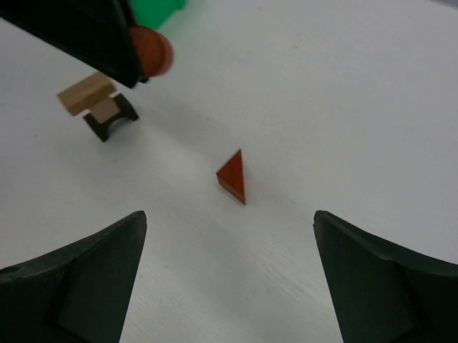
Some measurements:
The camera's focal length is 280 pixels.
<question>With columns numbered from the left edge, is the column shift that would bring the tan block at column 80, row 96 to the centre positive or negative?</question>
<answer>Positive.</answer>
<question>Suppose a haze effect is added that grows stronger toward the top of the picture; which of the red-brown triangle block at column 230, row 175 or the tan block at column 80, row 96 looks hazier?</question>
<answer>The tan block.</answer>
<question>After mirroring the image top-to-bottom, on which side of the gripper, right or left, would the tan block at column 80, row 96 sit?</question>
<answer>Left.</answer>
<question>Cropping in from just one edge, from which edge, top or bottom, would the red-brown triangle block at column 230, row 175 survive longer than the tan block at column 80, row 96?</question>
<answer>Top.</answer>
